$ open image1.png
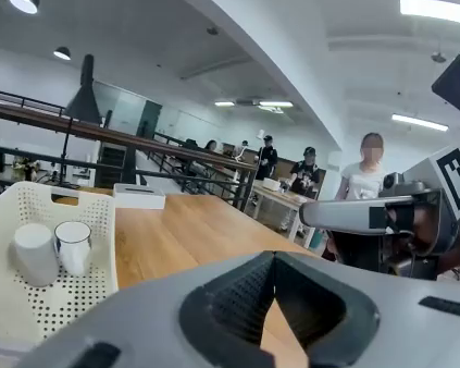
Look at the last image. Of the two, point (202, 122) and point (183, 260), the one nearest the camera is point (183, 260).
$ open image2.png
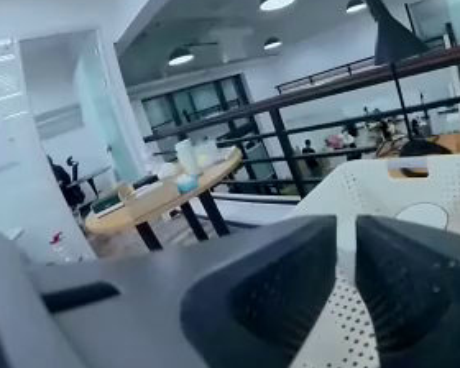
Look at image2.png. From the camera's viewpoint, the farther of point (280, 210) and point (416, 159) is point (280, 210).
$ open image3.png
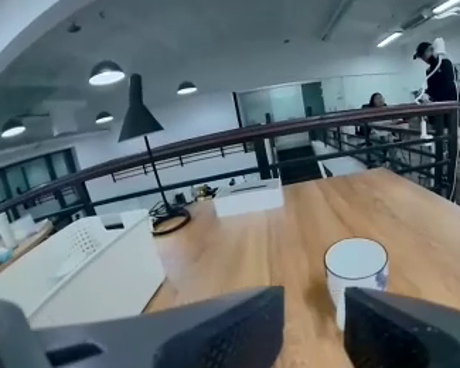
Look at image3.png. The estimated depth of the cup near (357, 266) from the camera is 0.2 m.
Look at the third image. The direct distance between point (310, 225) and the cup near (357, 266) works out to 0.3 m.
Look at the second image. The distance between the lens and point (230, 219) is 2.4 m.
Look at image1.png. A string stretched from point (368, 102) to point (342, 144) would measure 1.4 m.
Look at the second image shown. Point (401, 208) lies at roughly 0.4 m from the camera.
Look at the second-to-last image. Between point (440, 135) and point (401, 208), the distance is 0.4 m.
